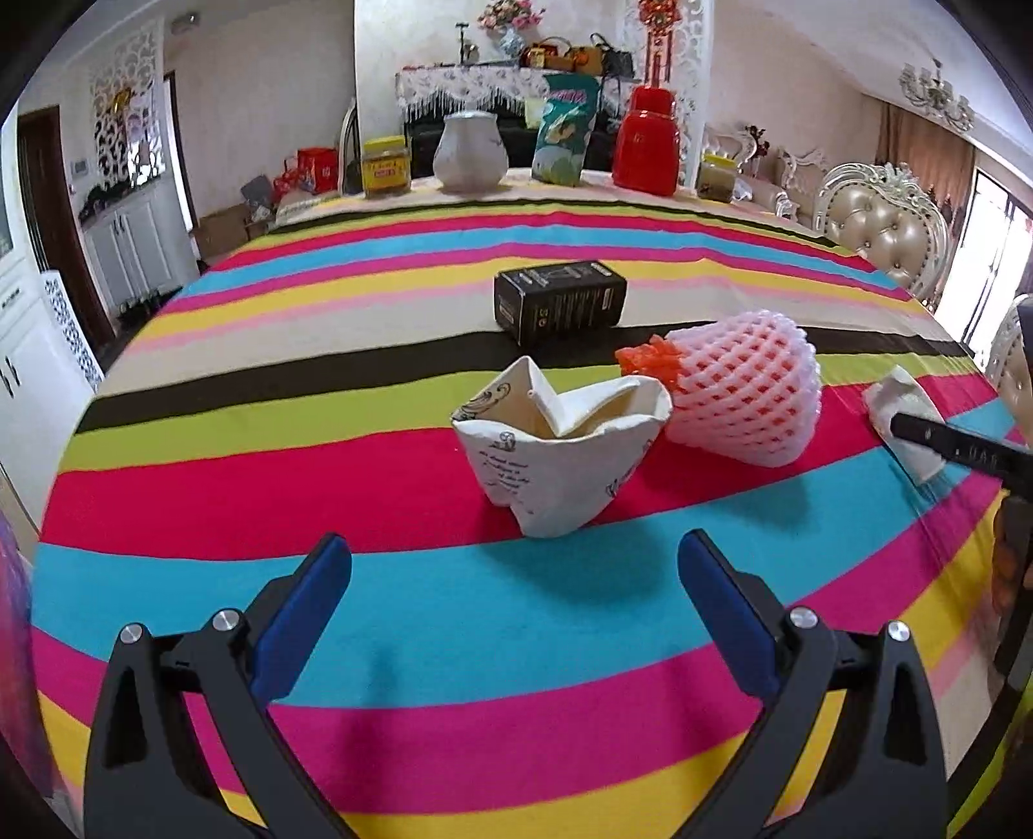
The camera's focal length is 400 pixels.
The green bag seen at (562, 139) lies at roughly 0.586 m from the camera.
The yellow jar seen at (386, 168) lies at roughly 0.550 m from the camera.
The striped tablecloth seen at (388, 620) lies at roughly 0.131 m from the camera.
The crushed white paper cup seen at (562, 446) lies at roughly 0.123 m from the camera.
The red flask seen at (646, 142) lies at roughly 0.596 m from the camera.
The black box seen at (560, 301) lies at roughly 0.245 m from the camera.
